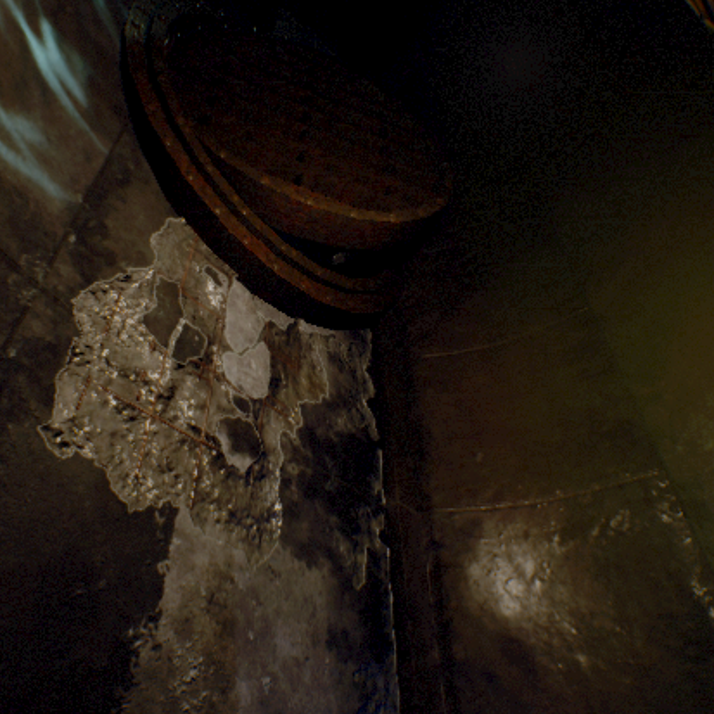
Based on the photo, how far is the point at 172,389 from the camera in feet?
8.70

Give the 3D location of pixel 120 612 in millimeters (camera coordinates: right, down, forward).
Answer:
(-876, 922, 2046)

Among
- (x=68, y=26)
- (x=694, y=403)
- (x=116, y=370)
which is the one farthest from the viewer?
(x=694, y=403)

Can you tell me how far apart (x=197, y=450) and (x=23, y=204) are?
1372 millimetres

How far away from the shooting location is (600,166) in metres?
4.93

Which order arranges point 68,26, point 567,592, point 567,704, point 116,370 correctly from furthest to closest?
point 567,592, point 567,704, point 68,26, point 116,370

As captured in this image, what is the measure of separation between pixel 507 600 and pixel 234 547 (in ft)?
5.52

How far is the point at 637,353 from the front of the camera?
13.0ft

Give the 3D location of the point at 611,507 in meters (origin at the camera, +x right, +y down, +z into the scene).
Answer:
(1.40, 0.82, 3.49)

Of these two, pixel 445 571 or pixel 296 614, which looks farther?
pixel 445 571

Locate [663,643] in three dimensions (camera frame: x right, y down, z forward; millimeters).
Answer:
(1426, 1338, 3073)

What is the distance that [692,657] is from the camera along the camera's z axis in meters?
2.99

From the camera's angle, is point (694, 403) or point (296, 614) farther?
point (694, 403)

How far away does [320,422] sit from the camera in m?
3.58

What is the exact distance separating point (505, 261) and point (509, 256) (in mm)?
58

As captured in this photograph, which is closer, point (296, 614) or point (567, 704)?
point (296, 614)

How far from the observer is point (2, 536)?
1.76 m

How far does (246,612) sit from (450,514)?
64.7 inches

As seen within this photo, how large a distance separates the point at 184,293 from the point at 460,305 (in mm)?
2600

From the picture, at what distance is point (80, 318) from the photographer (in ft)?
7.59

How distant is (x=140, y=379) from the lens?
8.23ft

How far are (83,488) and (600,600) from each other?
2.70 m

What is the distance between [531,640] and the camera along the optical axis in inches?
130
